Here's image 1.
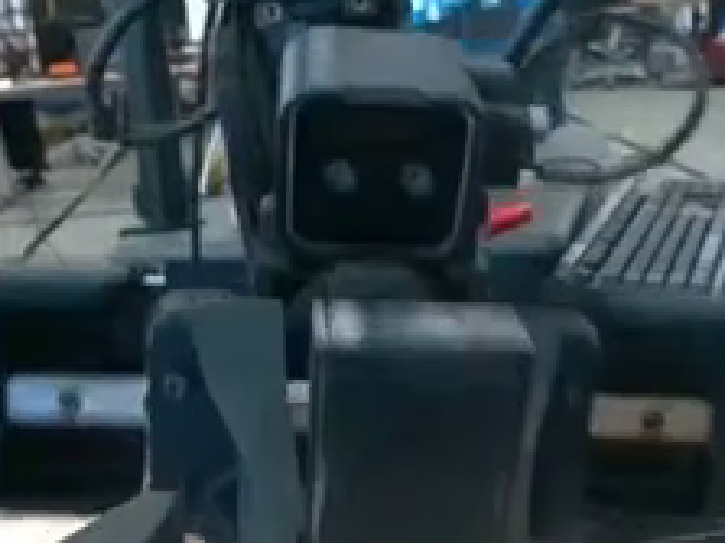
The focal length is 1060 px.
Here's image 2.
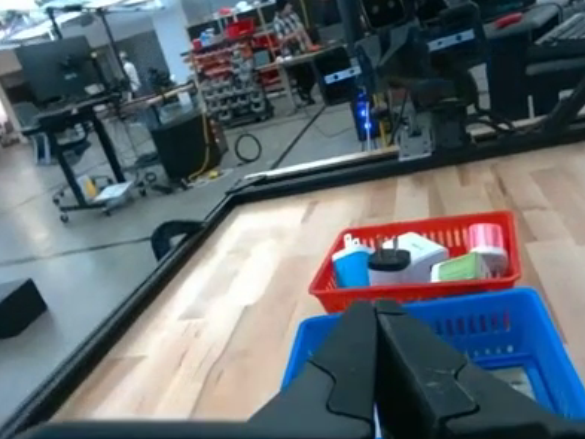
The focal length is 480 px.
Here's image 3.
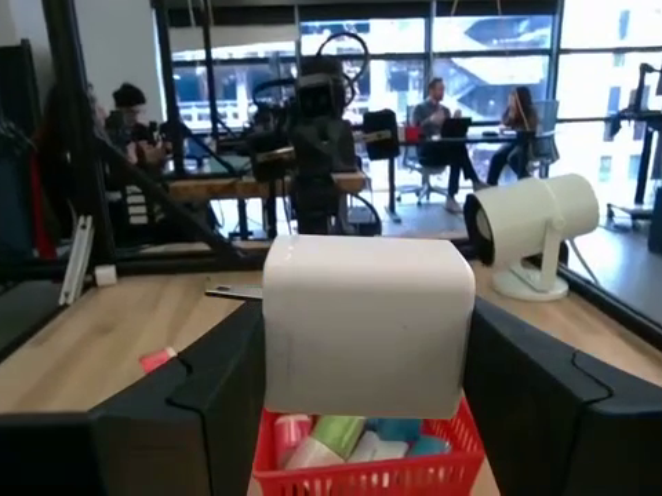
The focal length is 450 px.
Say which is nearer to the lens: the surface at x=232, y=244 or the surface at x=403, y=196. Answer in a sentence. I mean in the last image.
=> Out of the surface at x=232, y=244 and the surface at x=403, y=196, closest to the camera is the surface at x=232, y=244.
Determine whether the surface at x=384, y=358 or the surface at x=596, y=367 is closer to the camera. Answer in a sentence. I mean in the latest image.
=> Comparing the surface at x=384, y=358 with the surface at x=596, y=367, the nearer to the camera is the surface at x=596, y=367.
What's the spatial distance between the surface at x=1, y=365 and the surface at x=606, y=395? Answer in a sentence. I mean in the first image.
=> The distance of the surface at x=1, y=365 from the surface at x=606, y=395 is about 5.4 in.
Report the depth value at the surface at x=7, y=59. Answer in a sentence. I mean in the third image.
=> The estimated depth of the surface at x=7, y=59 from the camera is 122.1 in.
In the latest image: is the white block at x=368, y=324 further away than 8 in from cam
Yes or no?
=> No
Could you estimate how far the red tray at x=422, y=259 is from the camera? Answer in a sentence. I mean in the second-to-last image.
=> The range from the camera to the red tray at x=422, y=259 is 14.2 in.
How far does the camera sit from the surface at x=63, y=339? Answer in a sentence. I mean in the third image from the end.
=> Judging by eye, the surface at x=63, y=339 is 9.2 in from the camera.
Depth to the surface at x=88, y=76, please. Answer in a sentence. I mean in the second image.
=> The estimated depth of the surface at x=88, y=76 from the camera is 159.5 in.
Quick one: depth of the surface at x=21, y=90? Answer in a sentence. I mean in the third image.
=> The range from the camera to the surface at x=21, y=90 is 124.3 in.
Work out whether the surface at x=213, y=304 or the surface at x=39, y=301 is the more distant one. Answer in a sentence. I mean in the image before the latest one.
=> Out of the surface at x=213, y=304 and the surface at x=39, y=301, the one further from the camera is the surface at x=39, y=301.
